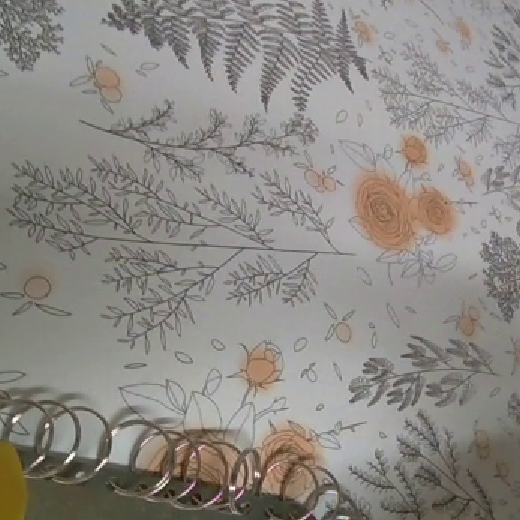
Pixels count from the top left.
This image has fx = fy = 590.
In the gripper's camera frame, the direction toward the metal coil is down.
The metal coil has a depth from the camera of 20.1cm.
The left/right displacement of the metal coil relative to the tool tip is 4.7cm to the left.
